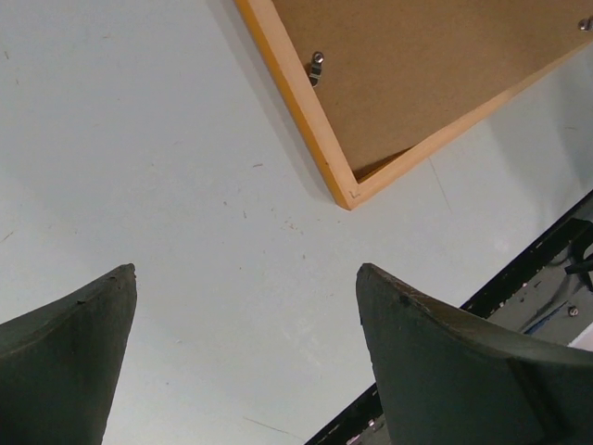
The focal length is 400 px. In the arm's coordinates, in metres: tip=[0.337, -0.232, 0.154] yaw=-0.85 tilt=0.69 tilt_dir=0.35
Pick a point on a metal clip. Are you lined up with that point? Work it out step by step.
Metal clip: at (316, 69)
Going straight down, the gripper lands at: (188, 205)
Error right in the image ≈ 0.089 m
Error up in the image ≈ 0.094 m
Image right, in the arm's axes = (cos(yaw), sin(yaw)) = (cos(-0.85), sin(-0.85)) = (0.660, -0.751)
Image up, in the arm's axes = (-sin(yaw), cos(yaw)) = (0.751, 0.660)
Move = error right × image right + error up × image up = 0.089 × (0.660, -0.751) + 0.094 × (0.751, 0.660) = (0.129, -0.005) m
Goal = tip + move = (0.337, -0.232) + (0.129, -0.005) = (0.466, -0.237) m
Length of the move = √(0.129² + (-0.005)²) = 0.129 m
Lined up (within 0.02 m)? 0.129 ≥ 0.02, so no
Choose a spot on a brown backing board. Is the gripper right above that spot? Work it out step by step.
Brown backing board: at (430, 60)
Going straight down, the gripper lands at: (188, 205)
Error right in the image ≈ 0.178 m
Error up in the image ≈ 0.102 m
Image right, in the arm's axes = (cos(yaw), sin(yaw)) = (cos(-0.85), sin(-0.85)) = (0.660, -0.751)
Image up, in the arm's axes = (-sin(yaw), cos(yaw)) = (0.751, 0.660)
Move = error right × image right + error up × image up = 0.178 × (0.660, -0.751) + 0.102 × (0.751, 0.660) = (0.194, -0.066) m
Goal = tip + move = (0.337, -0.232) + (0.194, -0.066) = (0.531, -0.298) m
Length of the move = √(0.194² + (-0.066)²) = 0.205 m
Lined up (within 0.02 m)? 0.205 ≥ 0.02, so no
